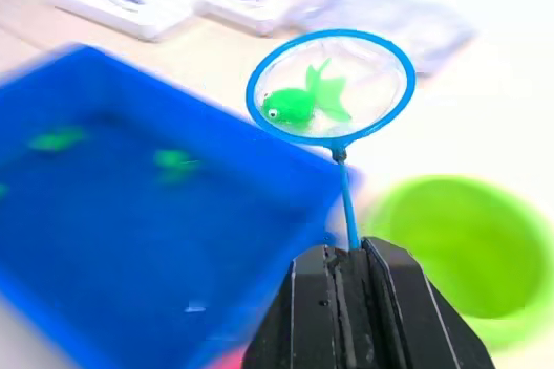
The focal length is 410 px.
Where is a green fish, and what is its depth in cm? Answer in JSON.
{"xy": [289, 107], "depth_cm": 17.7}
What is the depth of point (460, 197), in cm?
27.9
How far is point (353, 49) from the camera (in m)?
0.188
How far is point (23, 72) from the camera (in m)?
0.327
